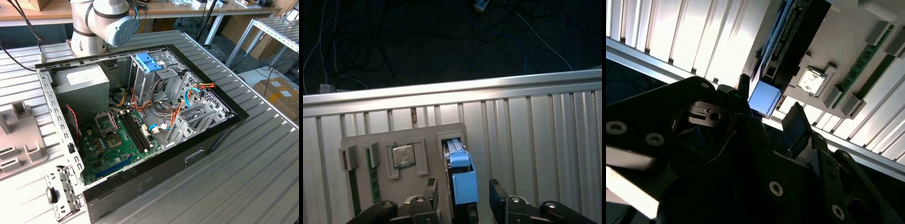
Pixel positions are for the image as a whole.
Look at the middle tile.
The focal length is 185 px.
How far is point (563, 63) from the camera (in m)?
1.19
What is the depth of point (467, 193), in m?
0.16
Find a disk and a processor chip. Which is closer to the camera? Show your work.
Disk: pixel (459, 159), depth ≈ 15.3 cm
Processor chip: pixel (403, 155), depth ≈ 29.8 cm
Comparison: 15.3 < 29.8
Answer: disk
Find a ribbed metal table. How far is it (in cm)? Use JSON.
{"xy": [536, 140], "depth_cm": 32.5}
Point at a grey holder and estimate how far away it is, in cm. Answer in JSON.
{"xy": [425, 135], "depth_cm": 30.8}
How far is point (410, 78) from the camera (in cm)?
114.6
